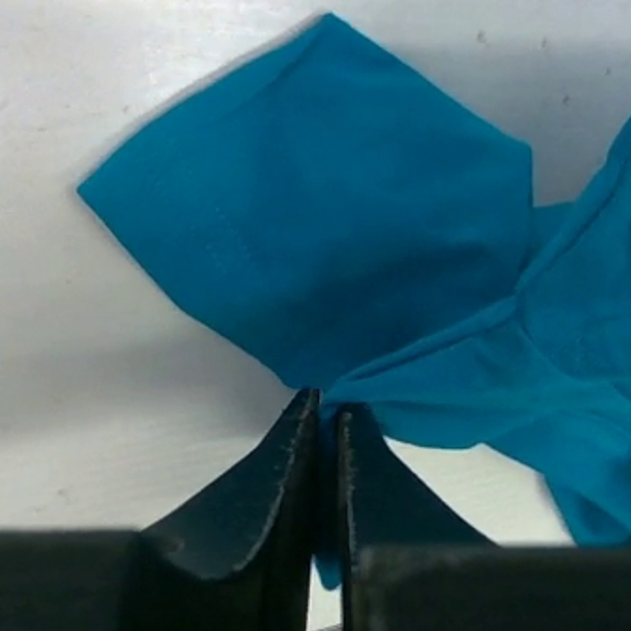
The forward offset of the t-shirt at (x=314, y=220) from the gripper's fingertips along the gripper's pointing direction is 5 centimeters.
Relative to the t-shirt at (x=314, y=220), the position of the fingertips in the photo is lower.
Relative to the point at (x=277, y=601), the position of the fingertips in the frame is higher.
